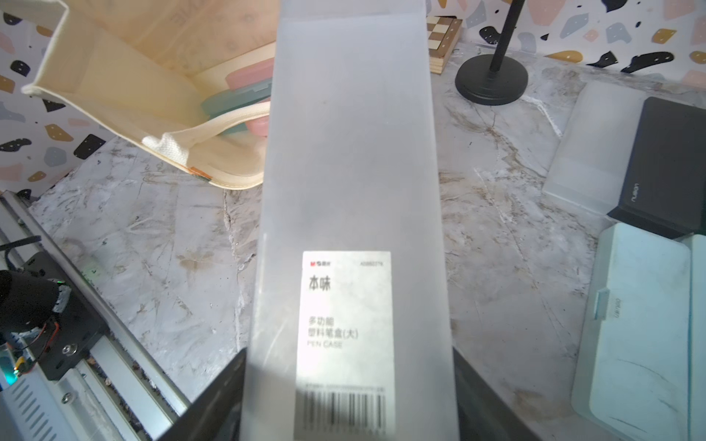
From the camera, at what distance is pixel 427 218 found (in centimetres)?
8.8

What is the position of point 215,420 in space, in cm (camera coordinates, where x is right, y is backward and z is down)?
(-3.6, -6.7, 5.1)

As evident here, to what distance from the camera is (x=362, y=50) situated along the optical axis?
0.11 metres

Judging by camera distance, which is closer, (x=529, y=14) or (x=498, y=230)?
(x=498, y=230)

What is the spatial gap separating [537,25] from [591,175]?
31.1cm

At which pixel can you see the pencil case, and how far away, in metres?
(351, 152), 0.099 metres

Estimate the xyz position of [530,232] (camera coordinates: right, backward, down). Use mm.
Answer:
(230, -310, 15)

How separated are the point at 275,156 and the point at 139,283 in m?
0.38

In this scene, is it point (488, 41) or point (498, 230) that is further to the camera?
point (488, 41)

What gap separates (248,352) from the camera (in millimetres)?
80

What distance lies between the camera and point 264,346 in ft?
0.26

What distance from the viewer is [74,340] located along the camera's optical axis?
1.022 ft

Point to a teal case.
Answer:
(228,101)

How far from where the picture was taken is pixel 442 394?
0.07 metres

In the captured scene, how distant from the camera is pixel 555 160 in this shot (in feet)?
1.15

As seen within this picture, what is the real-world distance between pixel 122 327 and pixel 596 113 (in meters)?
0.74

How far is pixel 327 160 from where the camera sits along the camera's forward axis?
99 millimetres

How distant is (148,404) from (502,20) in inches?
31.12

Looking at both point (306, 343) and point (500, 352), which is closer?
point (306, 343)
